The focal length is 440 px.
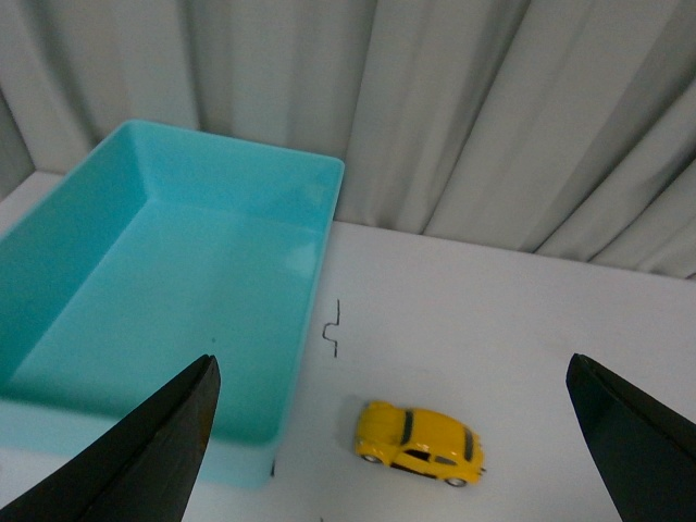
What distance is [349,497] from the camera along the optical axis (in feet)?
1.090

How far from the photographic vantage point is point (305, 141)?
0.484 metres

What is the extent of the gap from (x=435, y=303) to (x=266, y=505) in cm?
26.9

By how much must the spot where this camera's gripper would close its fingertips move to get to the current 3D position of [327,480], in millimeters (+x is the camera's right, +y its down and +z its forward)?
(-24, 145, 237)

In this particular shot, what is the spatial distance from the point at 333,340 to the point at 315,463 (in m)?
0.121

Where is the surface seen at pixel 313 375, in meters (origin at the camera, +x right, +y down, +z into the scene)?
(-0.031, 0.100, 0.402)

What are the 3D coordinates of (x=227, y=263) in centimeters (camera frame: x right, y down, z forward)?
(-13.2, -0.4, 47.7)

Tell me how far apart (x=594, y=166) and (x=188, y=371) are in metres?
0.503

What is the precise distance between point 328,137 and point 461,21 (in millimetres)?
176

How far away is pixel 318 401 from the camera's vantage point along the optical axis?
38.4 centimetres

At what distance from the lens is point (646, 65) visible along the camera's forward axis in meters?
0.391

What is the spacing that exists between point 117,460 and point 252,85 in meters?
0.431

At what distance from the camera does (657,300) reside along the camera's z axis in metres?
0.559

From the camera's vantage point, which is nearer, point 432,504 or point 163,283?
point 432,504

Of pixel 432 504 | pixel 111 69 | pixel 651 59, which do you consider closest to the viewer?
pixel 432 504

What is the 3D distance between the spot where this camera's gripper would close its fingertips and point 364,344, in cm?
33.9

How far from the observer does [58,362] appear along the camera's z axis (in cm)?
36.8

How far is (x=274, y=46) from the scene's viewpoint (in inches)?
16.01

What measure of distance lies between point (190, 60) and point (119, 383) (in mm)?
311

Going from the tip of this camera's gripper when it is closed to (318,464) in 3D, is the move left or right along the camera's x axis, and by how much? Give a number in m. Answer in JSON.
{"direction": "left", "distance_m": 0.033}

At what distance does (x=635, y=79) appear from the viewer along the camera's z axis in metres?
0.399

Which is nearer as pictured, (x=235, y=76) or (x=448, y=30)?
(x=448, y=30)

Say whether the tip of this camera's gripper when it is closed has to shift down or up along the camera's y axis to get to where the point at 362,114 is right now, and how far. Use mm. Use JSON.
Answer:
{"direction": "up", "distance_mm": 178}

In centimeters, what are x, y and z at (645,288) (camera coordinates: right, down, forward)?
(39.5, 2.8, 57.1)

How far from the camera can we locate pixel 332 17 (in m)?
0.389

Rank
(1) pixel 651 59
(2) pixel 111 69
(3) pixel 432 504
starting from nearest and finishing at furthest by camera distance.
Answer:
(3) pixel 432 504, (1) pixel 651 59, (2) pixel 111 69

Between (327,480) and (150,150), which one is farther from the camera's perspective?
(150,150)
